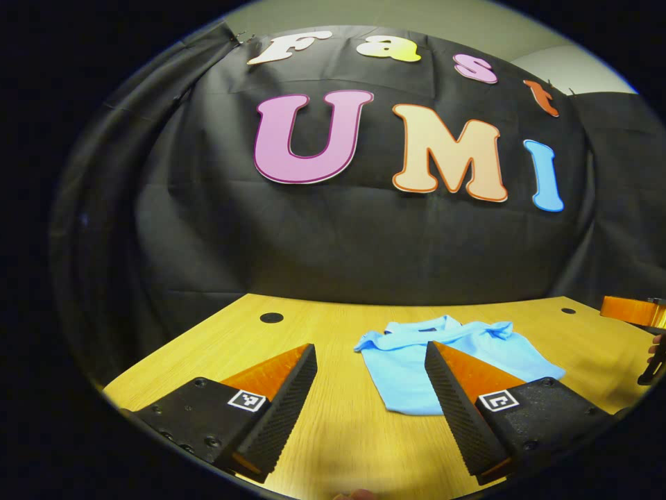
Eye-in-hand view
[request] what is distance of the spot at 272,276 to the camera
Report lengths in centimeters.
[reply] about 59.2 centimetres
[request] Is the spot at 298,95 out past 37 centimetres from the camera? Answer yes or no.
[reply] yes
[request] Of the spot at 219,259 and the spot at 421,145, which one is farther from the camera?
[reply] the spot at 219,259
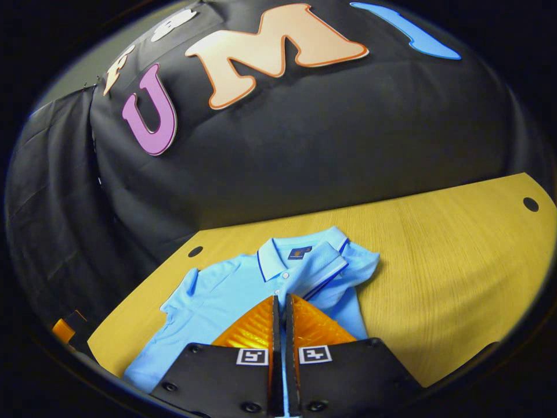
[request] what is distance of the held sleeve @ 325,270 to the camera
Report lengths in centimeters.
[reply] about 17.0 centimetres
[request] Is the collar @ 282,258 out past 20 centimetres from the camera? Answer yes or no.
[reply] yes
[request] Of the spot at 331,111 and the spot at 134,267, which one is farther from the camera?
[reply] the spot at 134,267
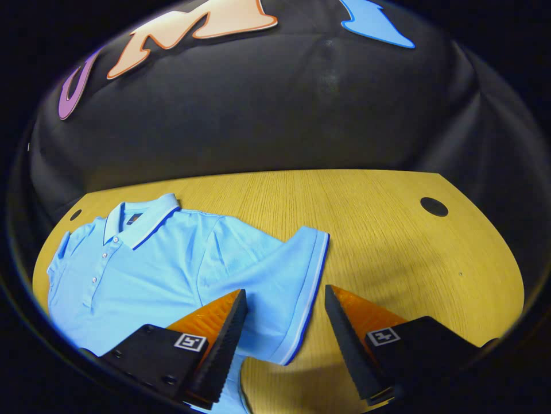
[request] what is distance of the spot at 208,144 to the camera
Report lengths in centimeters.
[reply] about 31.9 centimetres
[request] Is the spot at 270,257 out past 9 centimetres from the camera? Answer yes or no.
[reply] yes
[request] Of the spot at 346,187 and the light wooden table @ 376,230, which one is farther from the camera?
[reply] the spot at 346,187
